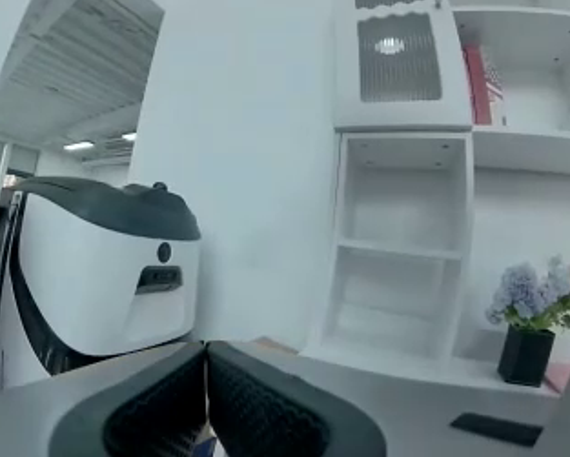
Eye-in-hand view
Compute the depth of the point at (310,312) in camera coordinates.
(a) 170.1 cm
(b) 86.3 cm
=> (b)
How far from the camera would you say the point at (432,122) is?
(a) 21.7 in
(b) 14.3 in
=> (a)
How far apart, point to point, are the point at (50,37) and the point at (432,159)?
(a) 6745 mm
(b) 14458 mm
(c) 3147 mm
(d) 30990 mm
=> (c)
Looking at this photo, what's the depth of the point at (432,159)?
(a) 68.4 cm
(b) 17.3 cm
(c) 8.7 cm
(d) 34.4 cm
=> (a)
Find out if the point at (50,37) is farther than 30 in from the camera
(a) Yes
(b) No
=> (a)
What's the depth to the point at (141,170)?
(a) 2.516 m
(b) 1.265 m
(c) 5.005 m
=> (b)
